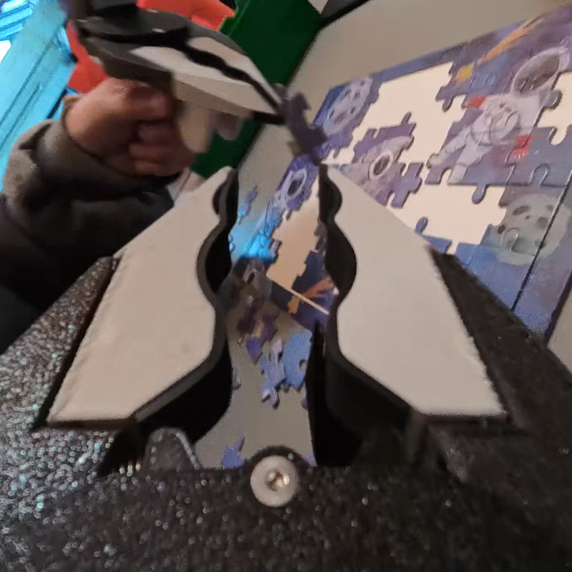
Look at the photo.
how about the surface at (75, 249), is it farther than 15 cm from the camera
yes

Camera-wise, the surface at (484, 357) or the surface at (561, 306), which is closer?
the surface at (484, 357)

Which of the two, the surface at (76, 160) or the surface at (100, 511), is further from the camera?
the surface at (76, 160)

Estimate how far from the lens the surface at (302, 509) is. Roughly is fine.
5 cm

So how far away from us is the surface at (538, 428) in this picture? Roughly is fine.
7 cm

